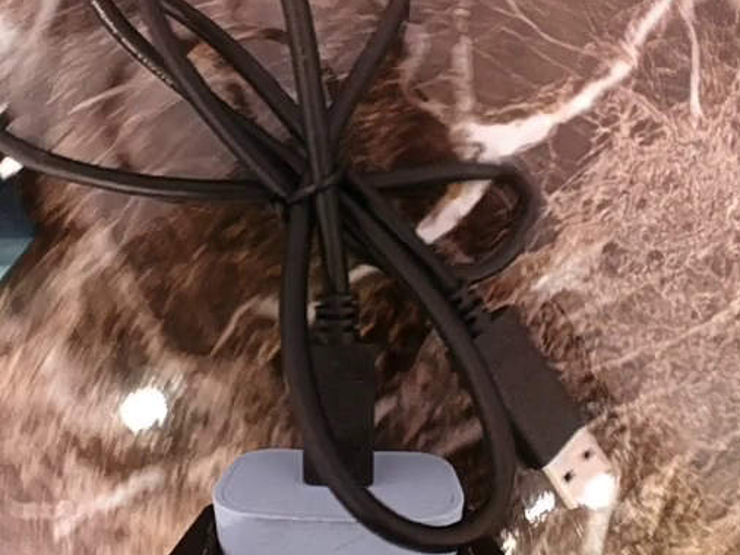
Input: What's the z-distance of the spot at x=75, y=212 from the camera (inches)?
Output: 4.2 in.
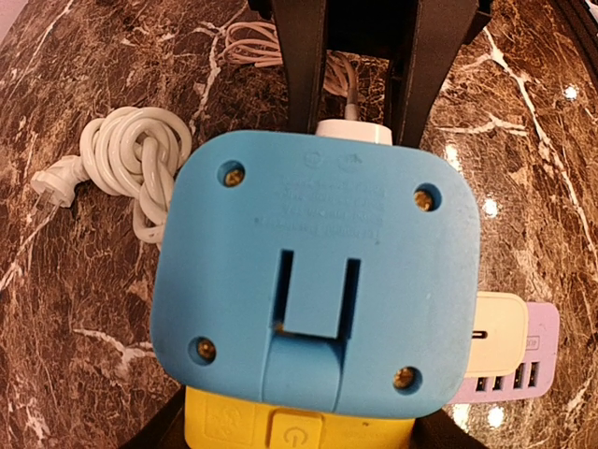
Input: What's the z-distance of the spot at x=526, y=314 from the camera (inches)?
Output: 3.4 in.
